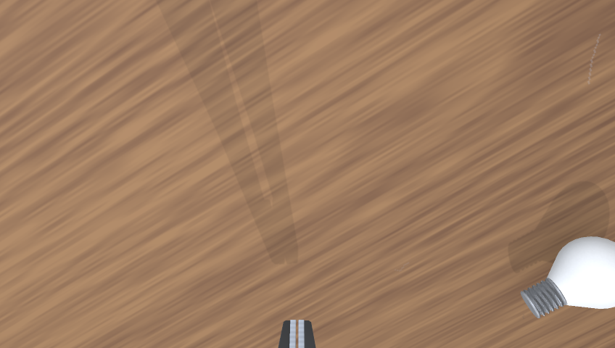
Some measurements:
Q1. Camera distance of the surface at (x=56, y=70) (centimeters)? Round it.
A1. 15 cm

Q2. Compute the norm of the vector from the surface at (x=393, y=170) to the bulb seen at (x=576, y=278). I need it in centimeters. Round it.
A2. 8 cm

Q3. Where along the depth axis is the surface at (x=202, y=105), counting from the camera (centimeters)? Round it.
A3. 15 cm

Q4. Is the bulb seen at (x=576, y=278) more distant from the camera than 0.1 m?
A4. yes

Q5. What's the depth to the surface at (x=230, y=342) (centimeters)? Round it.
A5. 19 cm

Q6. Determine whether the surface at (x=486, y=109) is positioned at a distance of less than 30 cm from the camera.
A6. yes

